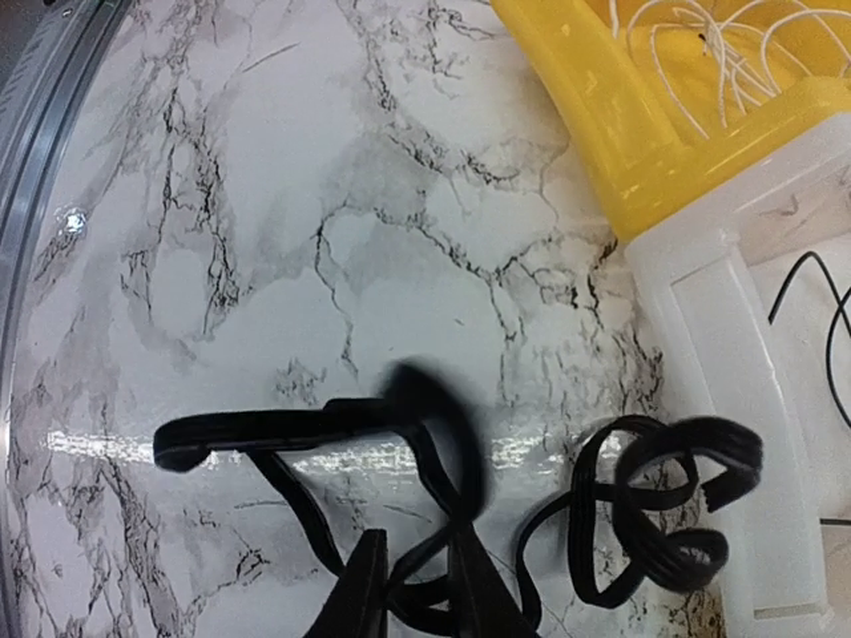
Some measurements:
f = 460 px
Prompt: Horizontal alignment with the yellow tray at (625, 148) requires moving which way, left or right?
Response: right

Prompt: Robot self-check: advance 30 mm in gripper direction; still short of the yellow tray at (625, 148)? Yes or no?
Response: yes

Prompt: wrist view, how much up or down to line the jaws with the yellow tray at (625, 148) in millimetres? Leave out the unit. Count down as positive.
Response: -80

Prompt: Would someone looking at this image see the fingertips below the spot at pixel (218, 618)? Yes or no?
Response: no

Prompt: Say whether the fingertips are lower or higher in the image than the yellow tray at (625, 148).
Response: lower

